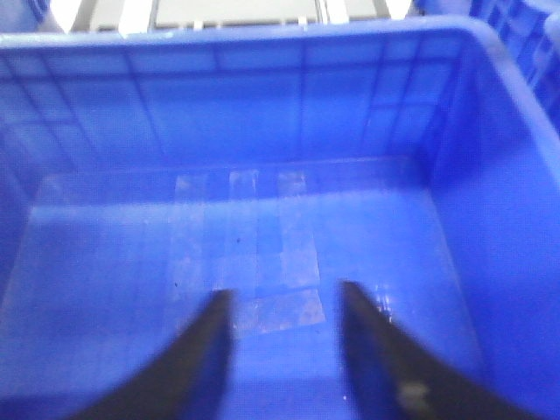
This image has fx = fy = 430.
Looking at the image, is the button-filled bright-blue plastic crate @ <271, 164> situated on the gripper's left or right?
Answer:
Relative to the gripper, the button-filled bright-blue plastic crate @ <271, 164> is on the left.
please estimate depth for the button-filled bright-blue plastic crate @ <271, 164>
Use meters.
Answer:
The button-filled bright-blue plastic crate @ <271, 164> appears at a camera distance of 0.453 m.
